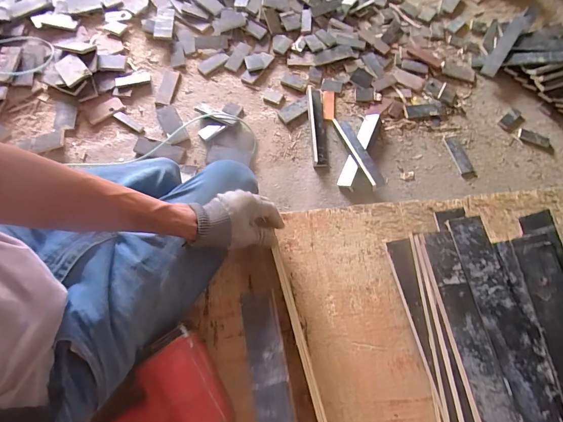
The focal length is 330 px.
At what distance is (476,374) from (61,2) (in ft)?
7.652

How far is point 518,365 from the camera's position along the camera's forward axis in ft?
1.451

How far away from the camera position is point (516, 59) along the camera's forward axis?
5.466 ft

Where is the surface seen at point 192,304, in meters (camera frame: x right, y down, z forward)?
(-0.143, 0.149, 0.528)

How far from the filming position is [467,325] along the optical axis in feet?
1.514

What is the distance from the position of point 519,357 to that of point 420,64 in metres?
1.625

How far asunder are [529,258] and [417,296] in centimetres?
17.0

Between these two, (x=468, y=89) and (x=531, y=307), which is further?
(x=468, y=89)

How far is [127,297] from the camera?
443 mm

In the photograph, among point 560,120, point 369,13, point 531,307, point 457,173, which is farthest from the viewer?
point 369,13

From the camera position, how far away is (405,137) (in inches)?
59.35

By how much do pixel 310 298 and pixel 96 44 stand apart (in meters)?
1.762

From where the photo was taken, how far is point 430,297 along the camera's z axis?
19.93 inches

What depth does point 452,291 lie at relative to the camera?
0.481 metres

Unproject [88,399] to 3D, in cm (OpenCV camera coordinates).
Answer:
(-23.2, 22.7, 39.8)

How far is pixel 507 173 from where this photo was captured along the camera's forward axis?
1458 millimetres

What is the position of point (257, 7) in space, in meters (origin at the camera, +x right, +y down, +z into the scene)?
(-0.127, -1.099, 1.784)

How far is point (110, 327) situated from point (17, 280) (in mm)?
116

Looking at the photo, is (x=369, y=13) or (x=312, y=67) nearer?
(x=312, y=67)

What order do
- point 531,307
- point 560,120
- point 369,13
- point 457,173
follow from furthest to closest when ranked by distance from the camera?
point 369,13 → point 560,120 → point 457,173 → point 531,307

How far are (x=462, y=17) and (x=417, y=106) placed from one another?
0.750 m

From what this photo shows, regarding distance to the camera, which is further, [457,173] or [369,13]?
[369,13]

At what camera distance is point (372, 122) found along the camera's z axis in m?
1.510
